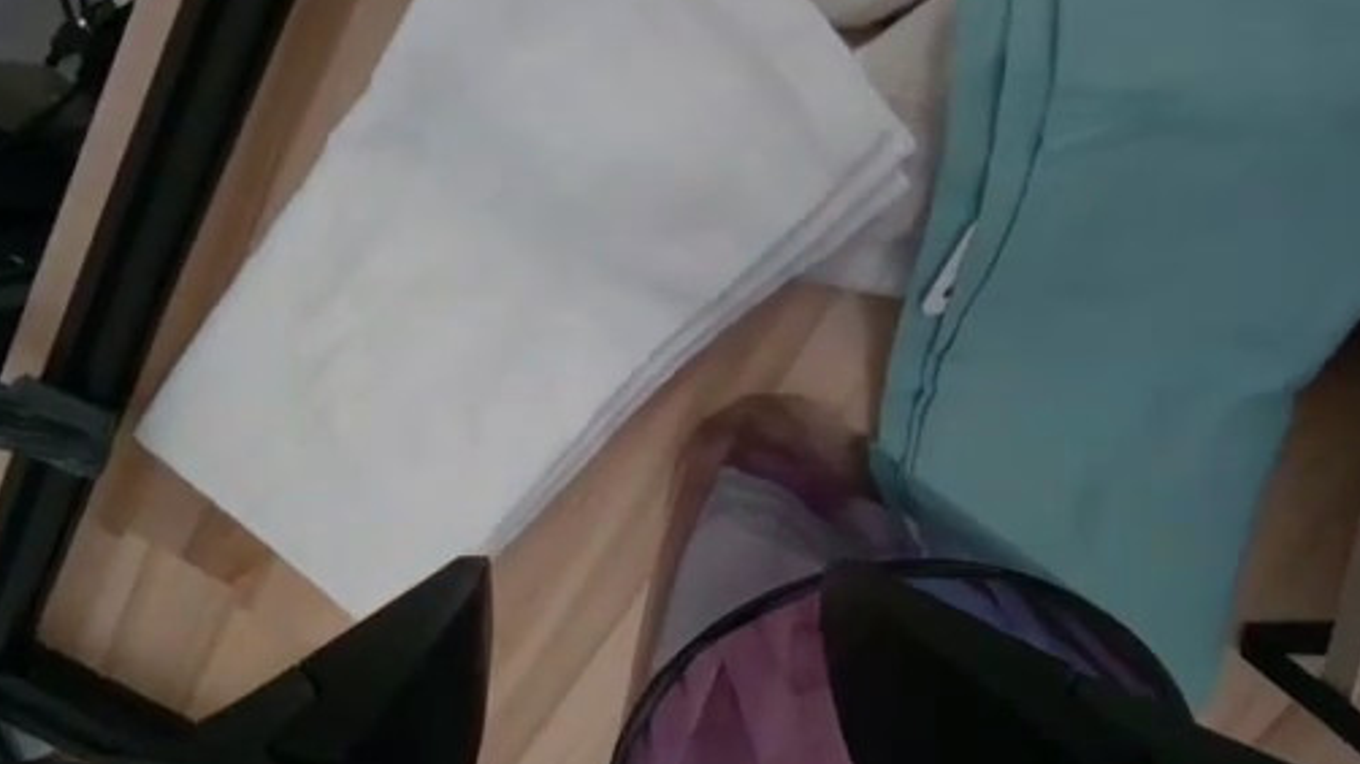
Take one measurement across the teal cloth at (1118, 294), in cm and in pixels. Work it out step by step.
Physical size ≈ 11.7 cm
Endpoints: (921, 259), (1346, 335)
Apparent size = sqrt((1346 - 921)^2 + (335 - 259)^2) = 432 px
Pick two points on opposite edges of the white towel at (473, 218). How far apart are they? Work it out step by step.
Physical size ≈ 11.7 cm
Endpoints: (365, 96), (637, 402)
Apparent size = sqrt((637 - 365)^2 + (402 - 96)^2) = 409 px
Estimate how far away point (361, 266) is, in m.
0.26
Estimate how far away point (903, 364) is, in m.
0.26
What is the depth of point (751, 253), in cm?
22.1
